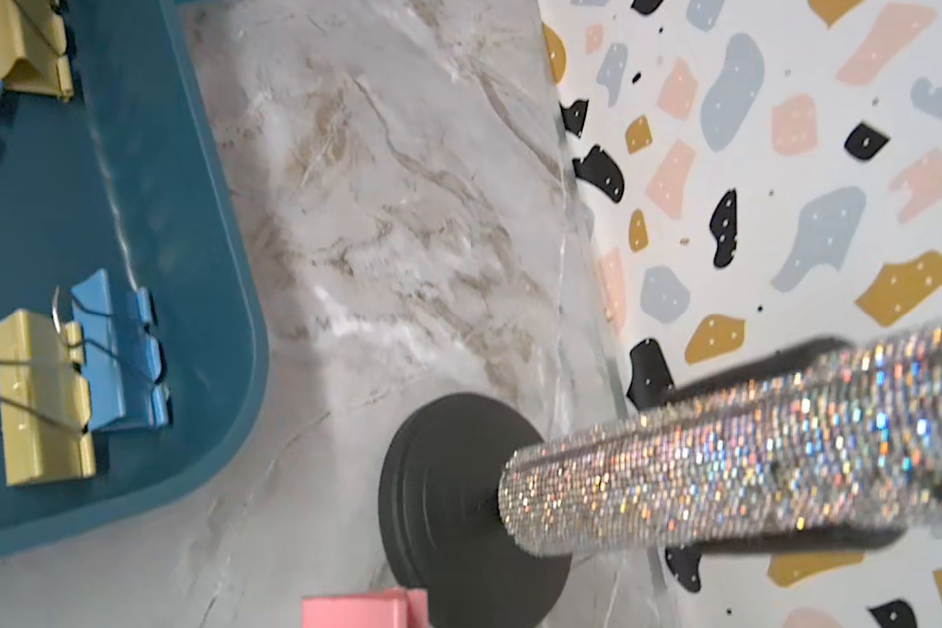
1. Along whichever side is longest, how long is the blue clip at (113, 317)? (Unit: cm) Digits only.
4.9
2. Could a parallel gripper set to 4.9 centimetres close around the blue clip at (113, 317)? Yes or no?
yes
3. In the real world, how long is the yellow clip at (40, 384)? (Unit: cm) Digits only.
5.2
